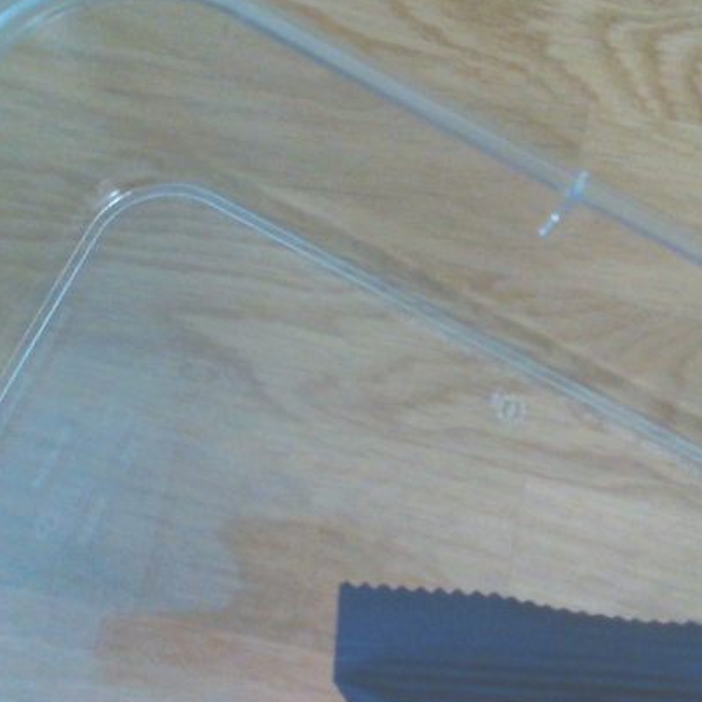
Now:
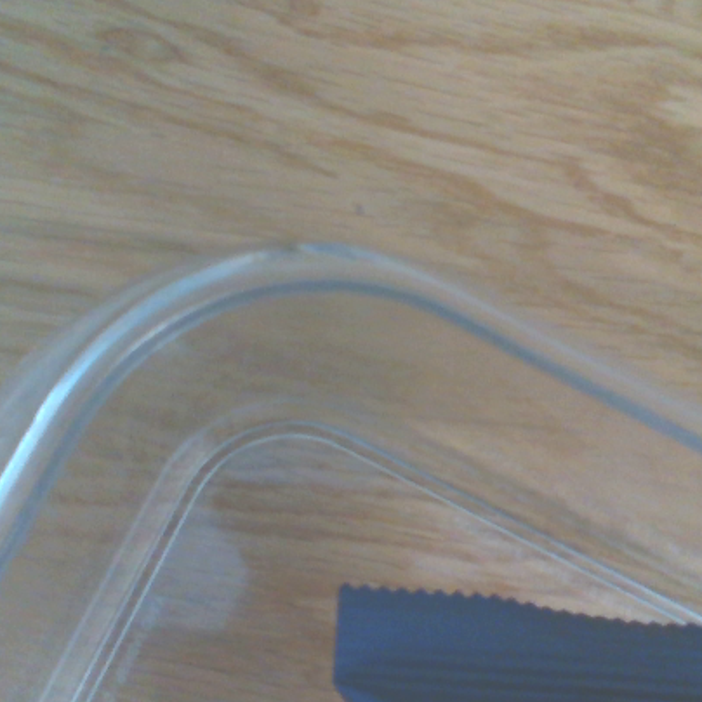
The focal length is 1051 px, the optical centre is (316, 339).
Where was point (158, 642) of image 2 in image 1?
[66, 340]
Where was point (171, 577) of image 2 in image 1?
[77, 294]
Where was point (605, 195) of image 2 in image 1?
[422, 25]
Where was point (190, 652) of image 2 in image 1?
[90, 349]
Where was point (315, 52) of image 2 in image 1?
out of view
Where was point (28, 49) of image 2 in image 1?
out of view
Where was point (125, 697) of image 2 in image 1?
[40, 379]
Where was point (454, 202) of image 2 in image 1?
[304, 27]
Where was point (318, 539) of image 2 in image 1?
[191, 272]
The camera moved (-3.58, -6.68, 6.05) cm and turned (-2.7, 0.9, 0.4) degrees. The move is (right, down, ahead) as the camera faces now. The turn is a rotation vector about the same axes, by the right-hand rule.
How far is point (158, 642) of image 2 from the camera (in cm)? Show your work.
Same point in image 1: (66, 340)
Lens distortion: small
Corrected for the turn = (66, 340) rotated by (2.7, -0.9, -0.4) degrees = (48, 292)
Shift in y = 292 - 642 = -350 px
Pixels from centre = 292 - 339 = -47 px
Depth = (focal length × move down - pixels from centre × move ahead) / shift = (1051 × (-6.68) - (-47) × 6.05) / (-350) = (-7020.68 - (-284.35)) / (-350) = -6736.33 / (-350) = 19.2 cm
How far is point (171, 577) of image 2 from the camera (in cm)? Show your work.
Same point in image 1: (77, 294)
Lens distortion: small
Corrected for the turn = (77, 294) rotated by (2.7, -0.9, -0.4) degrees = (58, 246)
Shift in y = 246 - 577 = -331 px
Pixels from centre = 246 - 339 = -93 px
Depth = (focal length × move down - pixels from centre × move ahead) / shift = (1051 × (-6.68) - (-93) × 6.05) / (-331) = (-7020.68 - (-562.65)) / (-331) = -6458.03 / (-331) = 19.5 cm
